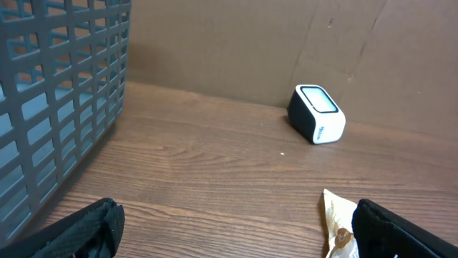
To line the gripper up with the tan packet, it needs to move 0.14 m right.
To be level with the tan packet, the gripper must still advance 0.16 m.
